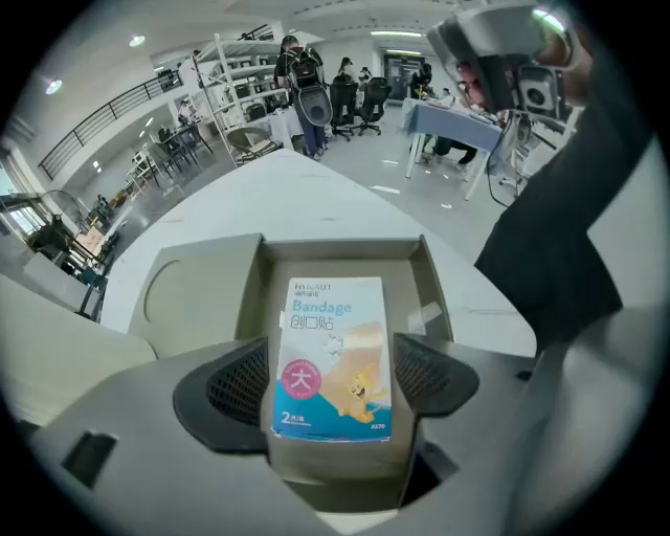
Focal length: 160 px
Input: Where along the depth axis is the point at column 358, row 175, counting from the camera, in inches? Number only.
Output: 66.4
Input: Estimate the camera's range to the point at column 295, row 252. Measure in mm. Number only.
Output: 171
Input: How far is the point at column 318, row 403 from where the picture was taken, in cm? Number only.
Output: 9.7
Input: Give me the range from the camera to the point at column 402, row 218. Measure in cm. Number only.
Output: 21.8
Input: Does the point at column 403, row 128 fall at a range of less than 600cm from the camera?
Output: Yes.
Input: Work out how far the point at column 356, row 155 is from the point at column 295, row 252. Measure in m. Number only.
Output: 2.445
